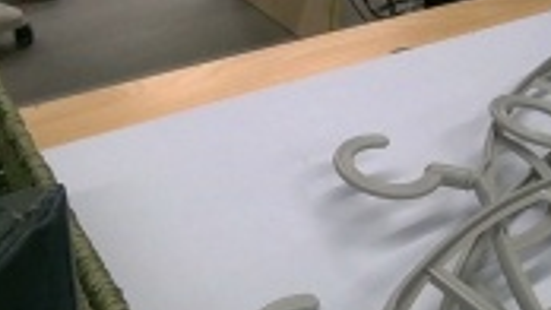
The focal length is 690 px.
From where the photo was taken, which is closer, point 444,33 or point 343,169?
point 343,169

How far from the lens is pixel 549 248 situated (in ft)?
1.27

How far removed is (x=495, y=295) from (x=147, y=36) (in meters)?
1.76

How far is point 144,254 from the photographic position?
379mm

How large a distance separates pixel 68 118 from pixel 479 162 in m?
0.30

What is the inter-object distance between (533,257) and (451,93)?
0.19 m

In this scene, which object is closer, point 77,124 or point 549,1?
point 77,124

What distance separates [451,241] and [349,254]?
66 millimetres

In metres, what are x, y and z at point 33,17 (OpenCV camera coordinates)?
(-0.712, -0.406, 2.077)

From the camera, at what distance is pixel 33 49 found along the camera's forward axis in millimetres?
1914

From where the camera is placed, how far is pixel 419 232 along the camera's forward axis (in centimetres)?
39.7

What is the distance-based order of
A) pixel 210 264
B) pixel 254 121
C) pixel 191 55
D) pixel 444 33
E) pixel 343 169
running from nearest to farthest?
1. pixel 210 264
2. pixel 343 169
3. pixel 254 121
4. pixel 444 33
5. pixel 191 55

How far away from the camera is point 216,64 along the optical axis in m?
0.60

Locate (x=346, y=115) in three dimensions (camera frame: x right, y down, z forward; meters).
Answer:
(0.053, -0.029, 0.506)

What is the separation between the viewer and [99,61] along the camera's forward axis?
6.094 ft

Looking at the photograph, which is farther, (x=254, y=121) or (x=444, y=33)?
(x=444, y=33)

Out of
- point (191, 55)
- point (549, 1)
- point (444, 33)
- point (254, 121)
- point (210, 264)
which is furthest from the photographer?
point (191, 55)

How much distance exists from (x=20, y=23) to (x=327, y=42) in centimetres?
147.8

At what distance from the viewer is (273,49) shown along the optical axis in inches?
24.67

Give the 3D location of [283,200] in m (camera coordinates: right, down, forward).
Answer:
(0.006, 0.028, 0.420)

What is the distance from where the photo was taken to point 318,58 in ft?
2.01

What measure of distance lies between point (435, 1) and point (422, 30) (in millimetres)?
1114

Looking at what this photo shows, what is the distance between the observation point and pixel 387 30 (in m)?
0.67
